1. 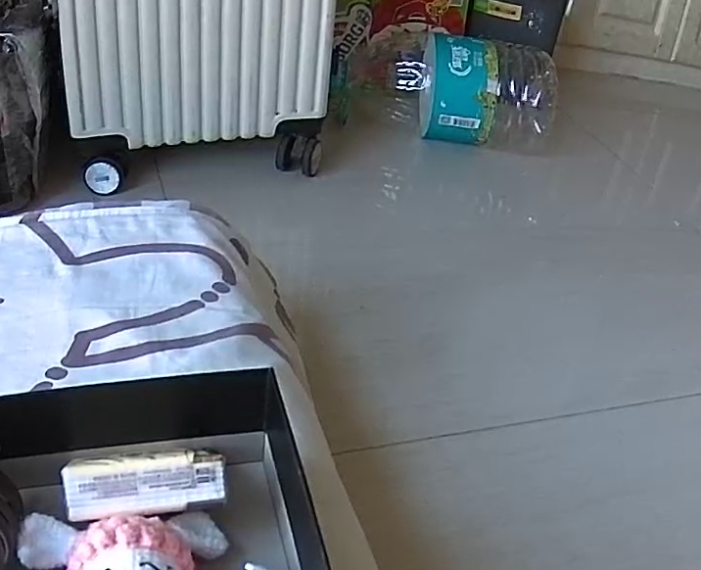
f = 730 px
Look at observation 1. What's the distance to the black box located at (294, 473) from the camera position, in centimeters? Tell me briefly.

Roughly 31.7 cm.

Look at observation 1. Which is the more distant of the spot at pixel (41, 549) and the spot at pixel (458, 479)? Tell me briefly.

The spot at pixel (458, 479) sits farther back.

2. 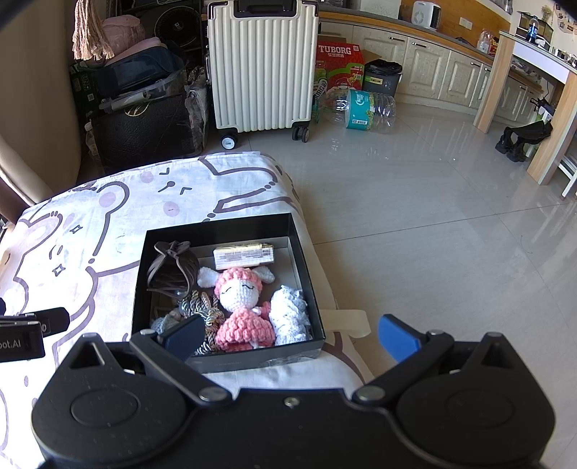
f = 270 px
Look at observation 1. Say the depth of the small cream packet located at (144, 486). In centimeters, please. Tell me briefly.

Its depth is about 31.0 cm.

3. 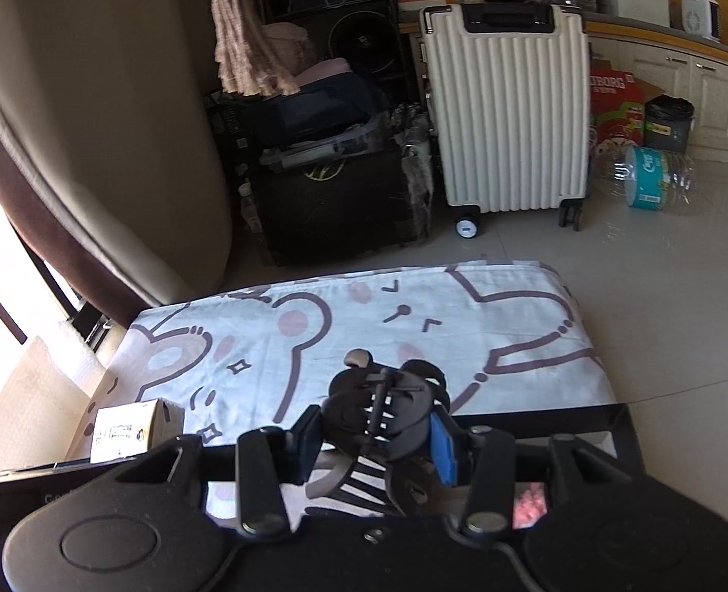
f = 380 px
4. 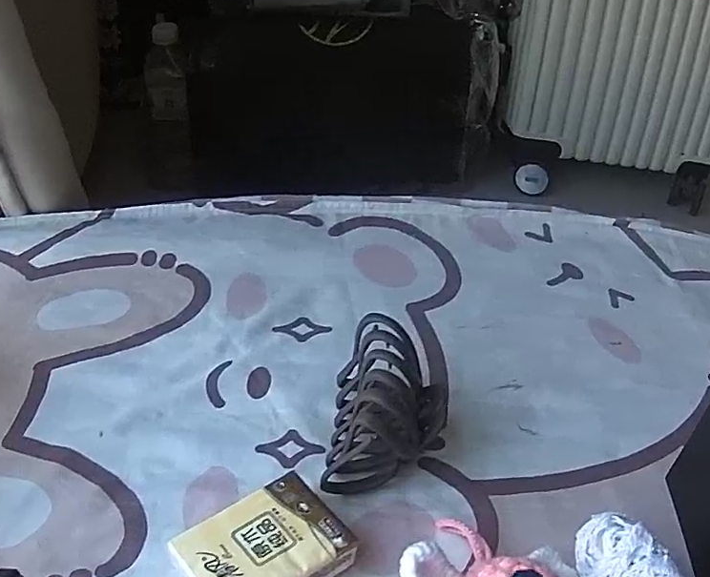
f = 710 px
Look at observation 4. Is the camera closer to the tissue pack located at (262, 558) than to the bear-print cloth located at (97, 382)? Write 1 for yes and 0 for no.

1

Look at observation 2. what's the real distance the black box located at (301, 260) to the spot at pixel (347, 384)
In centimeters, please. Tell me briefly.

Estimated: 15.8 cm.

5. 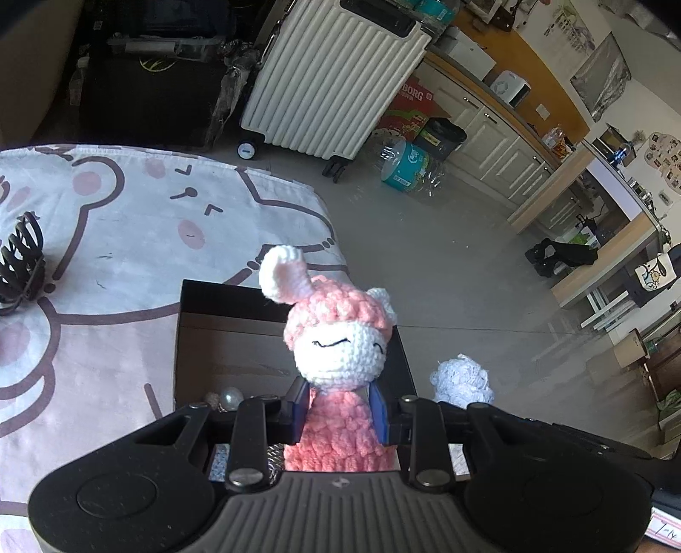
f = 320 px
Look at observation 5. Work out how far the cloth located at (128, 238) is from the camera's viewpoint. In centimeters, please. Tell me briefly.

I'd estimate 28.5 cm.

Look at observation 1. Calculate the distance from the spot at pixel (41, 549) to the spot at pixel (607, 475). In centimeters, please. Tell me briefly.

About 53.3 cm.

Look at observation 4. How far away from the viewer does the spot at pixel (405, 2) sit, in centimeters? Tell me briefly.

86.6 cm or so.

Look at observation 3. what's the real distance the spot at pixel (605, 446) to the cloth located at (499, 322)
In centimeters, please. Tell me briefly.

Around 19.9 cm.

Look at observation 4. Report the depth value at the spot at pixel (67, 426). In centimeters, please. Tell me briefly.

It's 38.8 cm away.

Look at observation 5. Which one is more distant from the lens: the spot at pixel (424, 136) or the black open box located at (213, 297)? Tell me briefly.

The farther one is the spot at pixel (424, 136).

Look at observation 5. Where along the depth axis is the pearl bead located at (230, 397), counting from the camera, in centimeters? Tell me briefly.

The pearl bead located at (230, 397) sits about 22.3 cm away.

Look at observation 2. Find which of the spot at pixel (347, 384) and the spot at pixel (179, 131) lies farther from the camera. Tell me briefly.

The spot at pixel (179, 131) is the farther one.

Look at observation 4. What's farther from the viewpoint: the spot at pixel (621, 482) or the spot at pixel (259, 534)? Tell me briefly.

Looks like the spot at pixel (621, 482).

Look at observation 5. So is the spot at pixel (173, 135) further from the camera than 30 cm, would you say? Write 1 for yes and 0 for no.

1

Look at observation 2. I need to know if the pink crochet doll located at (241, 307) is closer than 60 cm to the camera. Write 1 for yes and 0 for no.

1

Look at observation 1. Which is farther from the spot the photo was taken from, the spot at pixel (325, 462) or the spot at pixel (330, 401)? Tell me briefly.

The spot at pixel (330, 401) is deeper.

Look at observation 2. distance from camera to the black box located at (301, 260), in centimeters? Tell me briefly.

Depth: 31.7 cm.

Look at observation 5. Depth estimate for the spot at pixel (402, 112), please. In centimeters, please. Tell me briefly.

Estimated at 100.8 cm.

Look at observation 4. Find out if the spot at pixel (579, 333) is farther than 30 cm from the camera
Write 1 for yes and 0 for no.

1

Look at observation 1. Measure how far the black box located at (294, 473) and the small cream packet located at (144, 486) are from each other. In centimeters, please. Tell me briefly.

Around 6.9 cm, point to point.

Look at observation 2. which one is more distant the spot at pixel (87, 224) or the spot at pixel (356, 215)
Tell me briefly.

The spot at pixel (356, 215) sits farther back.

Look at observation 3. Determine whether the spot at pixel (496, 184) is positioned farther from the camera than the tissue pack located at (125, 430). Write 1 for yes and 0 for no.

1

